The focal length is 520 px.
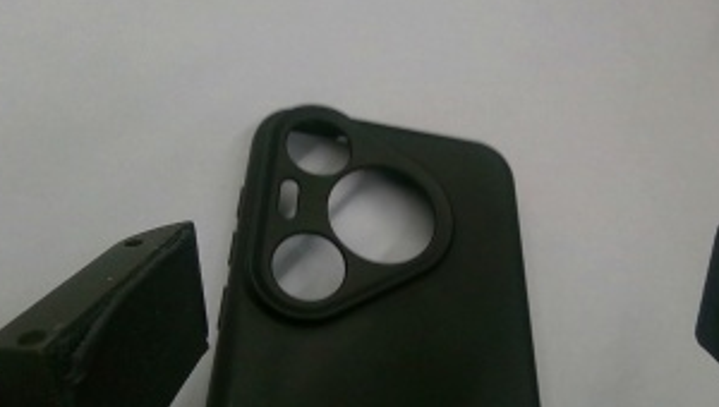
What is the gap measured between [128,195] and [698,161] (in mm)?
201

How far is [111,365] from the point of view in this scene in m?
0.067

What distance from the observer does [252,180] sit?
0.455ft

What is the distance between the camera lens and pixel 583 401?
5.31 inches

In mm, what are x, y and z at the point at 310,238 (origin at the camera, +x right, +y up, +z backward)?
(-13, -10, -143)

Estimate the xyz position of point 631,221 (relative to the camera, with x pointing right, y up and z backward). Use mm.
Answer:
(93, -6, -172)

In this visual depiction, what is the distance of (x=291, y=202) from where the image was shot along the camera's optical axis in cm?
13.9

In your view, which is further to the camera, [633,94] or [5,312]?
[633,94]

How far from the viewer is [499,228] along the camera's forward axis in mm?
147

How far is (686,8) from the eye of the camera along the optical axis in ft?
0.818

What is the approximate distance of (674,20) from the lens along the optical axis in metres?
0.241

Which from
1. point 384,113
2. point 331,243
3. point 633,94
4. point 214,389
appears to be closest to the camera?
point 214,389

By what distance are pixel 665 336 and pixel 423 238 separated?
0.266 ft

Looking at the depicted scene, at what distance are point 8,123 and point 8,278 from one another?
45mm

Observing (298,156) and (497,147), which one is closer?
(298,156)

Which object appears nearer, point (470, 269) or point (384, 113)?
point (470, 269)

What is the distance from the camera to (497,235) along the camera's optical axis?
5.73 inches

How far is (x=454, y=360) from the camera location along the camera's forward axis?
0.124 m

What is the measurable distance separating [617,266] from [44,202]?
0.538ft

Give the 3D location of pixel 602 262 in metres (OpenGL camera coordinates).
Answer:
(0.078, -0.019, -0.160)

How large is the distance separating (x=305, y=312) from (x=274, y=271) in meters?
0.018

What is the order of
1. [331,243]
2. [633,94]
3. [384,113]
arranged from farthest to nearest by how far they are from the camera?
[633,94] > [384,113] > [331,243]

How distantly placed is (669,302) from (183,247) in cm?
14.8
